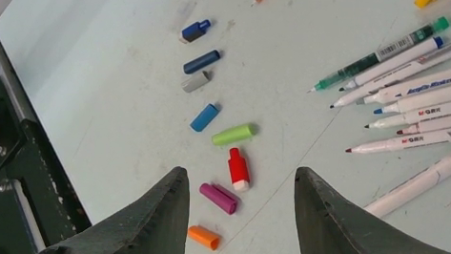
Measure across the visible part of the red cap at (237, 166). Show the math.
Physical span ≈ 4.1 cm
Opposite edges: (233, 148), (243, 190)
Span in the image = √((243 - 233)² + (190 - 148)²) = 43 px
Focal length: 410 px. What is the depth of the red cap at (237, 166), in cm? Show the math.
Distance from the camera = focal length · physical span / span in the image = 410 · 4.1 / 43 = 39.1 cm
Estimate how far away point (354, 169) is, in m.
0.325
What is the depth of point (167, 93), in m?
0.464
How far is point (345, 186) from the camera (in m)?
0.324
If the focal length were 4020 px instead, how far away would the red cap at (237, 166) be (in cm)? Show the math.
Distance from the camera = focal length · physical span / span in the image = 4020 · 4.1 / 43 = 383.3 cm
